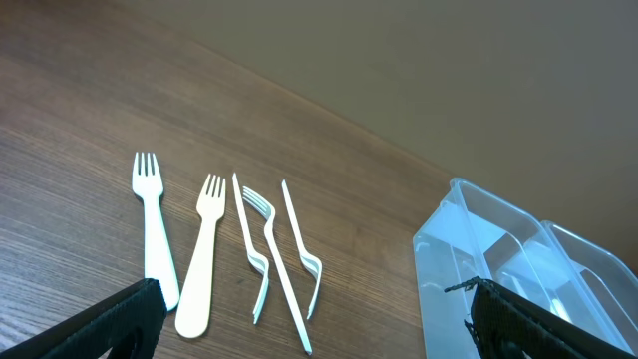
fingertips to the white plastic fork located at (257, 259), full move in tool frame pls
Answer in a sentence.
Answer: The gripper should go 2.2 inches to the left, 4.6 inches down and 6.1 inches forward.
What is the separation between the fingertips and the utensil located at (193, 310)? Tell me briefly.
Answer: Roughly 6.9 inches.
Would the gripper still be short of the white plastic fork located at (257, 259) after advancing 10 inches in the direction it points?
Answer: No.
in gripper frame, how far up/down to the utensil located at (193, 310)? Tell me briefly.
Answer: You'd move 4.5 inches down.
